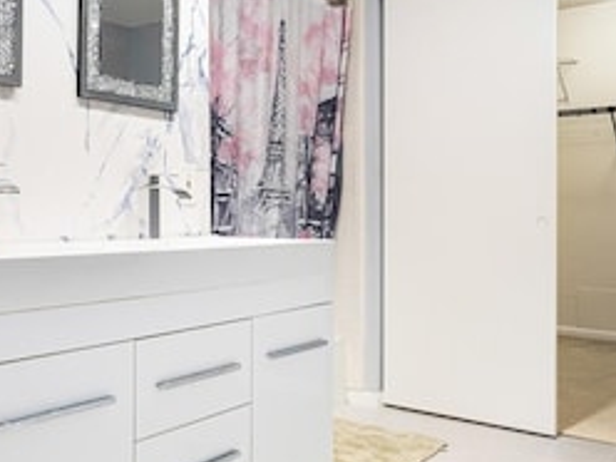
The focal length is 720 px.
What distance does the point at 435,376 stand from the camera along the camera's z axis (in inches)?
147

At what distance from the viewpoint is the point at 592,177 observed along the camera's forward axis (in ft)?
19.3

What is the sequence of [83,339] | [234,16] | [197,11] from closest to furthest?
1. [83,339]
2. [197,11]
3. [234,16]

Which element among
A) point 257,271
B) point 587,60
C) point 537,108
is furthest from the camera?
point 587,60

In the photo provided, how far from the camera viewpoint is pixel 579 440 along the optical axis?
137 inches

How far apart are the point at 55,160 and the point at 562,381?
3.69 meters

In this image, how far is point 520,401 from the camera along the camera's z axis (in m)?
3.56

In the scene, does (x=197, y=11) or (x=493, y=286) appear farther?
(x=493, y=286)

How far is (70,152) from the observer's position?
6.18 ft

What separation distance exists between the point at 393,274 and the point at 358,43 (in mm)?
1188

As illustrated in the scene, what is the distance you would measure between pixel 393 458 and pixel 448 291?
3.26 ft

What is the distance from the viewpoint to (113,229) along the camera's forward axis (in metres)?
2.02

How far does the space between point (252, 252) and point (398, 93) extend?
2.31m

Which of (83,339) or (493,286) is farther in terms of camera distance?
(493,286)

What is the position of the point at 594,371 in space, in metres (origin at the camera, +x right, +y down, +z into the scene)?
(1.68, 0.88, 4.93)

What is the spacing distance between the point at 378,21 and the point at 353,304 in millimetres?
1449

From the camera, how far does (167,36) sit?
87.9 inches

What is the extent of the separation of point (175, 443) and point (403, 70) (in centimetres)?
275

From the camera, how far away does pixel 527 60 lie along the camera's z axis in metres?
3.54

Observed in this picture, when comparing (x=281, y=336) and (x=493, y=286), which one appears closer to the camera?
(x=281, y=336)

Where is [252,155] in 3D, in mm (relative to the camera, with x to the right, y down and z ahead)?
(-254, -315, 3071)

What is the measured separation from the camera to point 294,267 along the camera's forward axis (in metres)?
1.89

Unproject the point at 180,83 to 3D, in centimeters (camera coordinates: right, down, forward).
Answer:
(-42, -47, 230)
